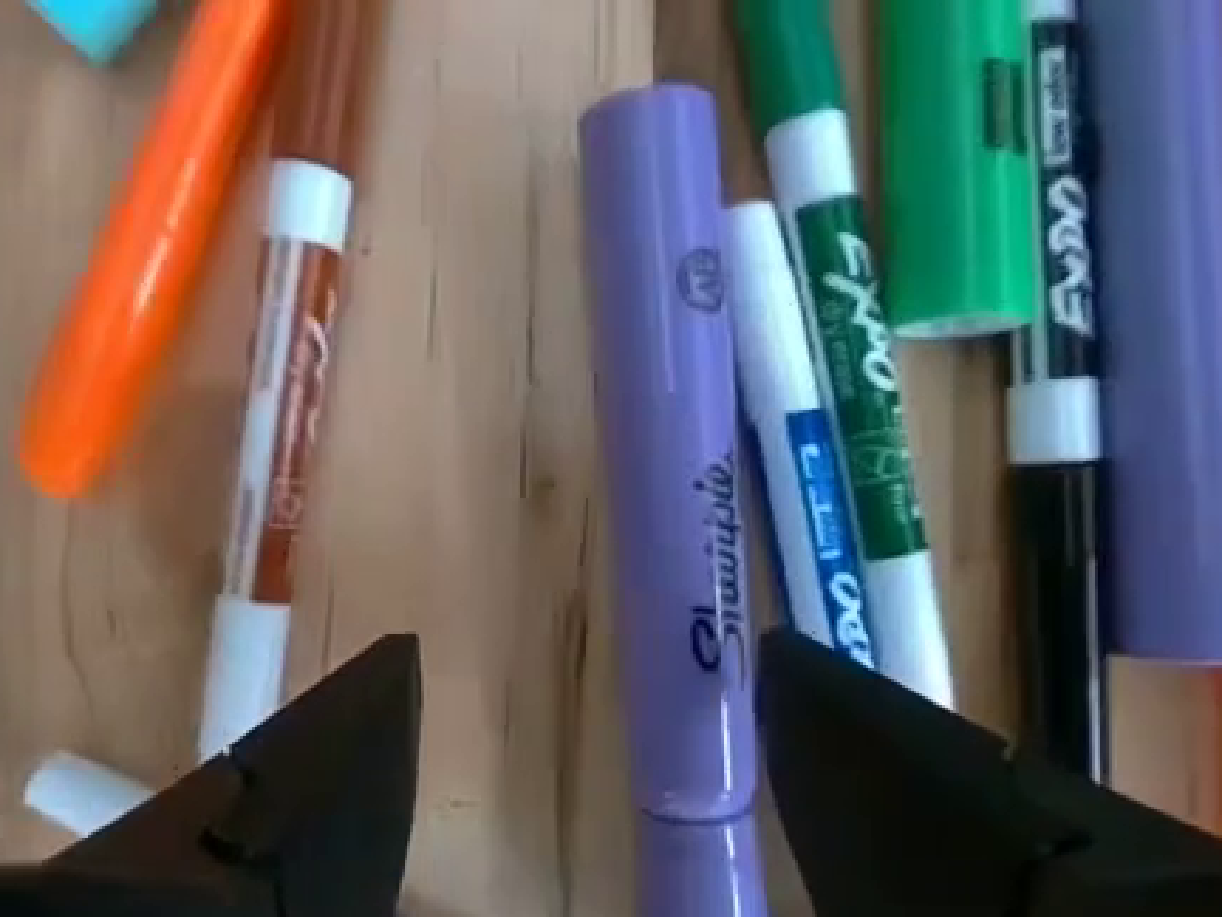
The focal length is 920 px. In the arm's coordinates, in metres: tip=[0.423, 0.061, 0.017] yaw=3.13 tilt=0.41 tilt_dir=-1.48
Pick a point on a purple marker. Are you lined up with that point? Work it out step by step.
Purple marker: at (668, 423)
Spot straight below the gripper: (592, 651)
Error right in the image ≈ 0.009 m
Error up in the image ≈ 0.030 m
Image right, in the arm's axes = (cos(yaw), sin(yaw)) = (cos(3.13), sin(3.13)) = (-1.000, 0.012)
Image up, in the arm's axes = (-sin(yaw), cos(yaw)) = (-0.012, -1.000)
Move = error right × image right + error up × image up = 0.009 × (-1.000, 0.012) + 0.030 × (-0.012, -1.000) = (-0.009, -0.030) m
Goal = tip + move = (0.423, 0.061) + (-0.009, -0.030) = (0.414, 0.031) m
Distance to move = √((-0.009)² + (-0.030)²) = 0.031 m
Lined up (within 0.02 m)? 0.031 ≥ 0.02, so no
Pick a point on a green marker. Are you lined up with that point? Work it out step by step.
Green marker: at (957, 179)
Spot straight below the gripper: (592, 651)
Error right in the image ≈ 0.045 m
Error up in the image ≈ 0.062 m
Image right, in the arm's axes = (cos(yaw), sin(yaw)) = (cos(3.13), sin(3.13)) = (-1.000, 0.012)
Image up, in the arm's axes = (-sin(yaw), cos(yaw)) = (-0.012, -1.000)
Move = error right × image right + error up × image up = 0.045 × (-1.000, 0.012) + 0.062 × (-0.012, -1.000) = (-0.046, -0.061) m
Goal = tip + move = (0.423, 0.061) + (-0.046, -0.061) = (0.377, 0.000) m
Distance to move = √((-0.046)² + (-0.061)²) = 0.076 m
Lined up (within 0.02 m)? 0.076 ≥ 0.02, so no
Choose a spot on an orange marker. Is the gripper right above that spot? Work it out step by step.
Orange marker: at (120, 324)
Spot straight below the gripper: (592, 651)
Error right in the image ≈ -0.061 m
Error up in the image ≈ 0.042 m
Image right, in the arm's axes = (cos(yaw), sin(yaw)) = (cos(3.13), sin(3.13)) = (-1.000, 0.012)
Image up, in the arm's axes = (-sin(yaw), cos(yaw)) = (-0.012, -1.000)
Move = error right × image right + error up × image up = -0.061 × (-1.000, 0.012) + 0.042 × (-0.012, -1.000) = (0.060, -0.043) m
Goal = tip + move = (0.423, 0.061) + (0.060, -0.043) = (0.483, 0.018) m
Distance to move = √(0.060² + (-0.043)²) = 0.074 m
Lined up (within 0.02 m)? 0.074 ≥ 0.02, so no
